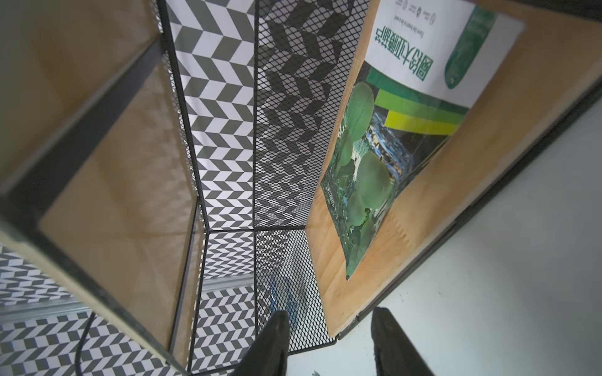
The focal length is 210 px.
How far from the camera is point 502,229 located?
0.09 metres

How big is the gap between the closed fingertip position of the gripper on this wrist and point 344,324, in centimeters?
13.3

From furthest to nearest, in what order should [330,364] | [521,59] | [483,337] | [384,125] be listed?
[330,364] > [384,125] > [483,337] > [521,59]

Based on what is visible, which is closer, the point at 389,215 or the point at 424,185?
the point at 424,185

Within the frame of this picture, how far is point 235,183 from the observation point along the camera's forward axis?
0.41m

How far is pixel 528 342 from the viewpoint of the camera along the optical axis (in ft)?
0.27

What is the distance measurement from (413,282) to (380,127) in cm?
9.5

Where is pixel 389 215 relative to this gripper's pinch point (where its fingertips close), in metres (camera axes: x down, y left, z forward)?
(-0.038, -0.047, 0.043)

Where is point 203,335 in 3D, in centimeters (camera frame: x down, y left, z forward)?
(39.9, 32.1, 63.3)

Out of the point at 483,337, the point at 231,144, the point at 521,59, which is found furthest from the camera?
the point at 231,144

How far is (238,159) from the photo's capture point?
1.197 ft

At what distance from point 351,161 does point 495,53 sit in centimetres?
9.9

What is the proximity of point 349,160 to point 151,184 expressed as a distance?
141 millimetres

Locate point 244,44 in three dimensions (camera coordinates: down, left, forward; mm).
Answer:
(-162, 76, 246)

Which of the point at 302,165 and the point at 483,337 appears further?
the point at 302,165

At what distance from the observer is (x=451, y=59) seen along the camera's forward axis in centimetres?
9.5

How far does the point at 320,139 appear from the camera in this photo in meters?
0.35

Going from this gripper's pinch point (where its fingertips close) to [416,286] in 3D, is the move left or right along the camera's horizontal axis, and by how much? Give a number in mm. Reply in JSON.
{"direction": "right", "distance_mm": 63}

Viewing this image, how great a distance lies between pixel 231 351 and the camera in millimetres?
629

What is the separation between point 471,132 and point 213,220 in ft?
1.62

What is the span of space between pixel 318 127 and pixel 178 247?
24.4 centimetres

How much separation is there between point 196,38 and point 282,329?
28.6 cm

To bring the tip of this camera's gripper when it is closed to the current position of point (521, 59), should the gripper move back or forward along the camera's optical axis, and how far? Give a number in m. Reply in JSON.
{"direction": "back", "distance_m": 0.020}

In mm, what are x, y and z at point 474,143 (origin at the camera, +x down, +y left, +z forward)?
(-20, -70, 90)

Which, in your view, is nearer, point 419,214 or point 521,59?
point 521,59

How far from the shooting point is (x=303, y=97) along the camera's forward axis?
0.975ft

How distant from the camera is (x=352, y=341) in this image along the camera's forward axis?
20.0 centimetres
